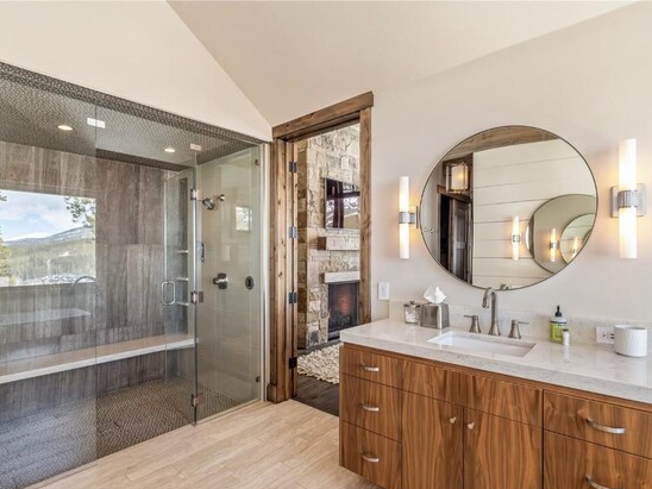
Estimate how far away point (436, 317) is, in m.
2.197
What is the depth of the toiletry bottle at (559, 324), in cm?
182.4
